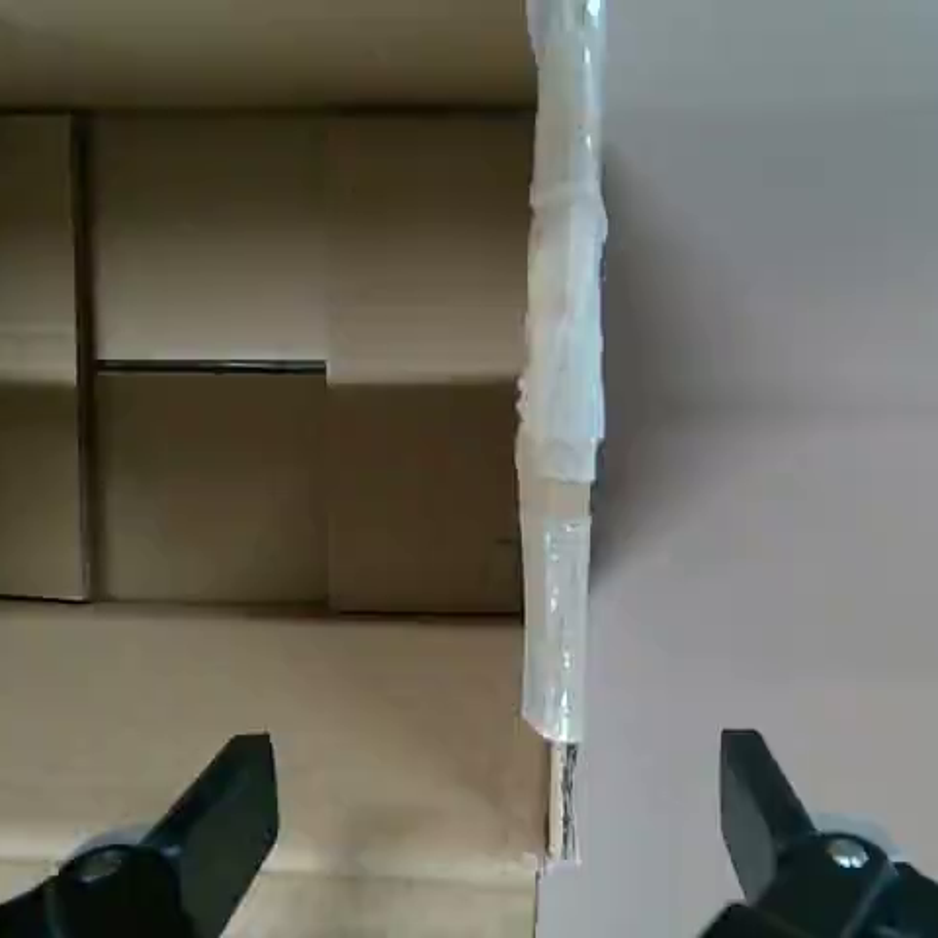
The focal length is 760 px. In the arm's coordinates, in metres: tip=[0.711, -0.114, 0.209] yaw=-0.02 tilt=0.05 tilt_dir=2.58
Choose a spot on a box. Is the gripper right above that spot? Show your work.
Box: at (219, 341)
Spot straight below the gripper: (546, 551)
Offset right in the picture ~ -0.149 m
Offset up in the picture ~ 0.099 m
Picture right, in the arm's axes = (cos(yaw), sin(yaw)) = (cos(-0.02), sin(-0.02)) = (1.000, -0.020)
Picture up, in the arm's axes = (-sin(yaw), cos(yaw)) = (0.020, 1.000)
Move = offset right * picture right + offset up * picture up = -0.149 * (1.000, -0.020) + 0.099 * (0.020, 1.000) = (-0.147, 0.102) m
Goal = tip + move = (0.711, -0.114) + (-0.147, 0.102) = (0.564, -0.012) m
Distance to move = sqrt((-0.147)**2 + 0.102**2) = 0.179 m
Lined up (within 0.02 m)? 0.179 >= 0.02, so no
